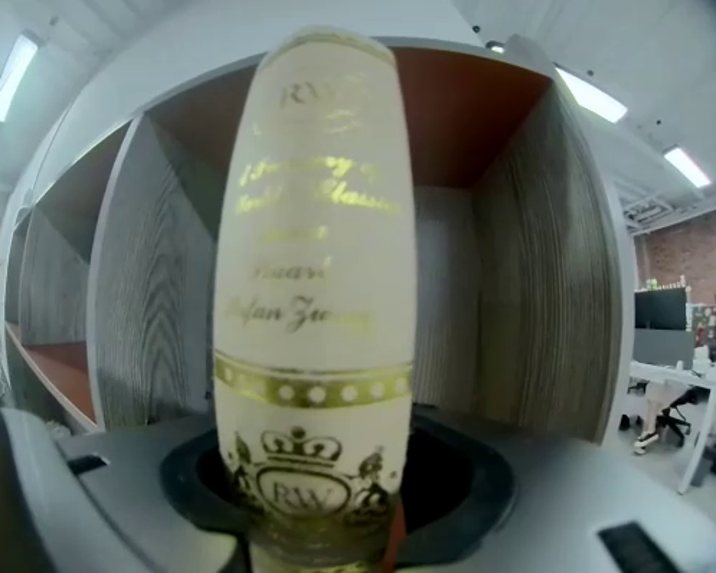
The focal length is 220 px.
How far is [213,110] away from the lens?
0.343 feet

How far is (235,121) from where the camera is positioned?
117 mm

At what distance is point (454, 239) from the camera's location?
189 millimetres

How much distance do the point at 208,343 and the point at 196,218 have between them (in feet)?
0.373

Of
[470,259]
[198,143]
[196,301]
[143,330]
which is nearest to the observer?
[143,330]

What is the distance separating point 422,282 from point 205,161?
0.216 metres

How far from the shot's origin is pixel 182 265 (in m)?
0.140

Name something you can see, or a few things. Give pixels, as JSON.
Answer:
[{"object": "cream book", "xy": [313, 291]}]

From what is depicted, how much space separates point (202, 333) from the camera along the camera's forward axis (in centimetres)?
16.2

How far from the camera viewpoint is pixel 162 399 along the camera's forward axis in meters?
0.111

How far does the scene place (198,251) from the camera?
0.157 metres

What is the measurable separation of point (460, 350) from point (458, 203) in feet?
0.437

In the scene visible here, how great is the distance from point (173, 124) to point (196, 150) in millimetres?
29

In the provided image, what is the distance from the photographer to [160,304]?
119mm

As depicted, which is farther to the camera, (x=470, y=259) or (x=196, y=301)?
(x=470, y=259)

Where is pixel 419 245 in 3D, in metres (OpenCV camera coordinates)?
(0.055, -0.036, 0.190)

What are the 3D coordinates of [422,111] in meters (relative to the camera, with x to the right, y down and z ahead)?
(0.045, -0.115, 0.121)
